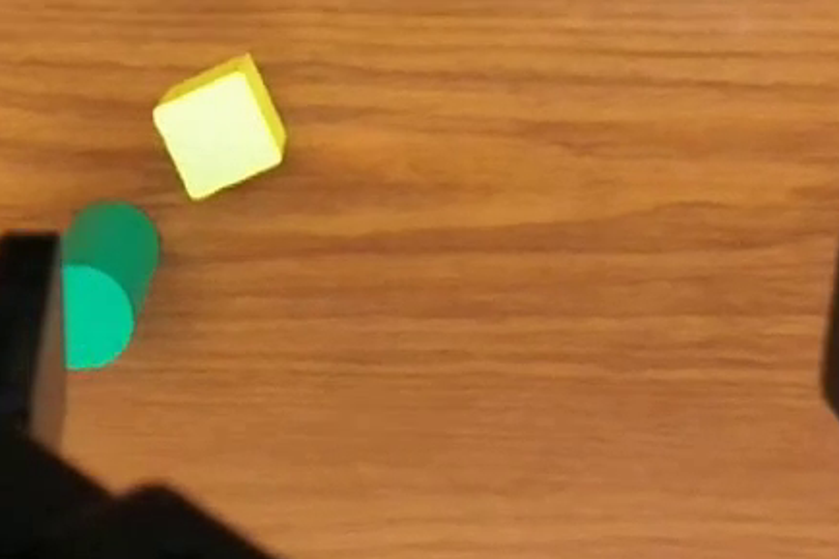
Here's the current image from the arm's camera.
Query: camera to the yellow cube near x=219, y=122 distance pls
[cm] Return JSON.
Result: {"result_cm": 40.5}
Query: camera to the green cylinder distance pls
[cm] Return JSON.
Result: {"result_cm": 40.4}
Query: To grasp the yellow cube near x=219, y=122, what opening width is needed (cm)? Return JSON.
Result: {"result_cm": 3.3}
